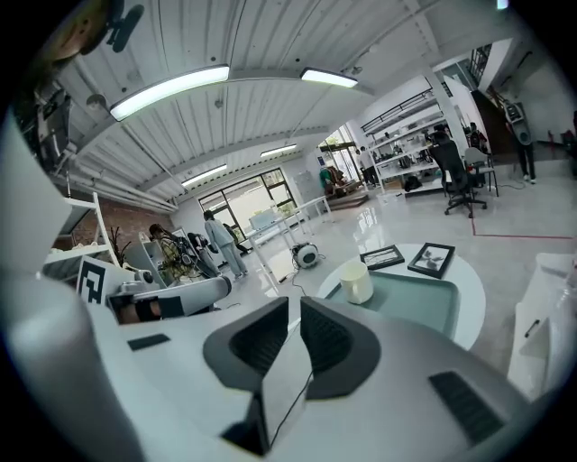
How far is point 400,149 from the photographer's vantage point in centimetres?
237.3

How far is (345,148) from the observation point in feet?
17.023

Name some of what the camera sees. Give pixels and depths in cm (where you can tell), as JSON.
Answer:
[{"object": "cup", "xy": [358, 282], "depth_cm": 30.8}, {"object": "tray", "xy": [420, 305]}]

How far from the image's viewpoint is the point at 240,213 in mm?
4870

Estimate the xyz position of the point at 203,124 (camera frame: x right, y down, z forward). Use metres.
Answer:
(-1.528, -1.818, 1.729)

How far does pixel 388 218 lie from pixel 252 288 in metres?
2.730

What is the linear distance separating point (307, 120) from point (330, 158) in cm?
253.0

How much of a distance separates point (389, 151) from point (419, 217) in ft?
6.865

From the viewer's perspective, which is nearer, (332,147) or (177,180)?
(177,180)

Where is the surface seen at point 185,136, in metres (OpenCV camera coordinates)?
(-1.898, -1.656, 1.752)

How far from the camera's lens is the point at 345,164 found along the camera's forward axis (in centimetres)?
532.1

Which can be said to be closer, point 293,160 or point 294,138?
point 294,138

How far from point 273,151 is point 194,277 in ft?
11.929

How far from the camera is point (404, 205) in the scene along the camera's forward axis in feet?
7.905

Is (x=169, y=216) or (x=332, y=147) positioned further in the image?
(x=332, y=147)

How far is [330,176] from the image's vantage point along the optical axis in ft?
17.979

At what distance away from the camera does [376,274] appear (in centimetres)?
40.0

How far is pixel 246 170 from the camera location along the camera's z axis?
4.673 meters
